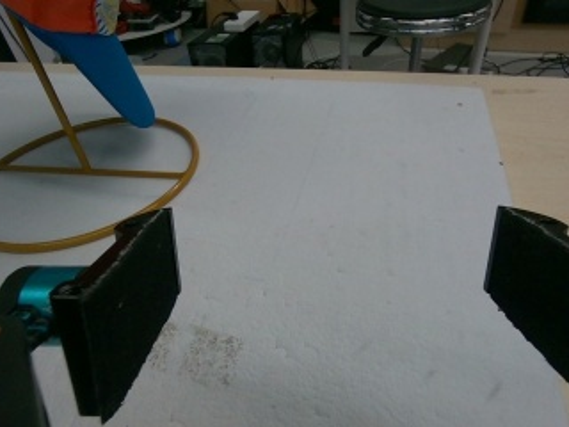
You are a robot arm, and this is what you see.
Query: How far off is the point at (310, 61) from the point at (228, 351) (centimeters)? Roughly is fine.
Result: ~222 centimeters
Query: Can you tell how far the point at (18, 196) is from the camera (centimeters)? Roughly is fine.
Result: ~26 centimeters
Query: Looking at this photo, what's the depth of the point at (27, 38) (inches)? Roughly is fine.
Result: ~9 inches
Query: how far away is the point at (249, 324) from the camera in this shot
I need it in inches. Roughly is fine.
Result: ~7 inches
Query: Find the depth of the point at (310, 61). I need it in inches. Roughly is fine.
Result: ~86 inches
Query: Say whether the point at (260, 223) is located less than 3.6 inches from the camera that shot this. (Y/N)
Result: N
